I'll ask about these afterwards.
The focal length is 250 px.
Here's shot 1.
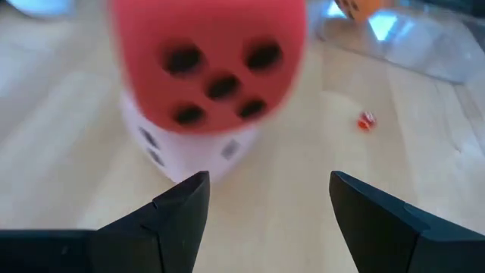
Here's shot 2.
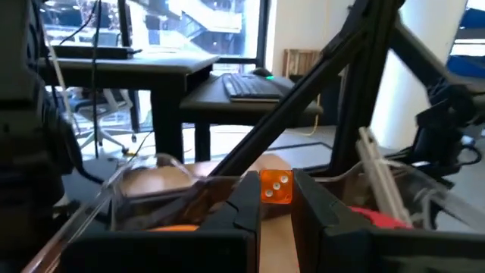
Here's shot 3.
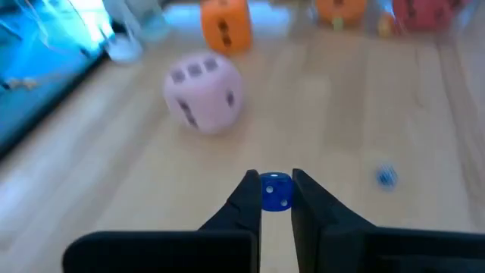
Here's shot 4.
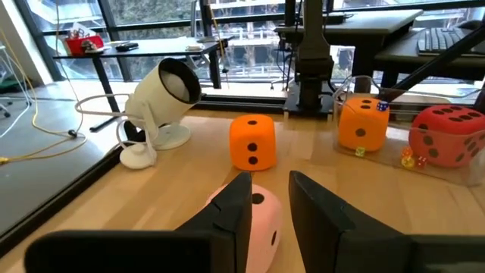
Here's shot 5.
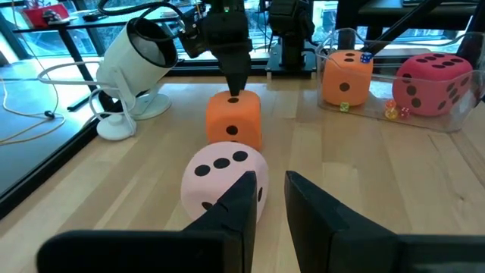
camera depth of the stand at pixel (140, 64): 0.455 m
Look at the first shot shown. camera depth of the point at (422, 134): 0.291 m
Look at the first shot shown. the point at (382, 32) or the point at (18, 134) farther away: the point at (382, 32)
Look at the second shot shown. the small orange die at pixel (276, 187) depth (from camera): 0.099 m
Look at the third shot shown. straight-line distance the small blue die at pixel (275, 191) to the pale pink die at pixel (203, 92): 0.213 m
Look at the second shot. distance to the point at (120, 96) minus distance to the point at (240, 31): -0.508 m
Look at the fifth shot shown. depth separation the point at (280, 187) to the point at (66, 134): 0.166 m
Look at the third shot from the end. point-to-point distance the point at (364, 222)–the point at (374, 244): 0.030 m
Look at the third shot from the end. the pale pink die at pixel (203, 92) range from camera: 0.286 m
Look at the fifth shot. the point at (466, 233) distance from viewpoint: 0.260 m
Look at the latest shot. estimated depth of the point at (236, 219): 0.065 m
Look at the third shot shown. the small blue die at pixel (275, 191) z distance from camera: 0.096 m
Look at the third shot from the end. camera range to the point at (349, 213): 0.068 m
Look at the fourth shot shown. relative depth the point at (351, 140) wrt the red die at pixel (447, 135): 0.095 m
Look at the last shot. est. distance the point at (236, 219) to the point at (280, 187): 0.282 m
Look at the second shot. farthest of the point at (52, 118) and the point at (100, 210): the point at (100, 210)
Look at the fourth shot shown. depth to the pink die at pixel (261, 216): 0.258 m
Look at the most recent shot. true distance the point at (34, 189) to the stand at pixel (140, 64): 0.270 m
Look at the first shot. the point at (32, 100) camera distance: 0.239 m
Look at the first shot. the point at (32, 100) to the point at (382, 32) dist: 0.503 m
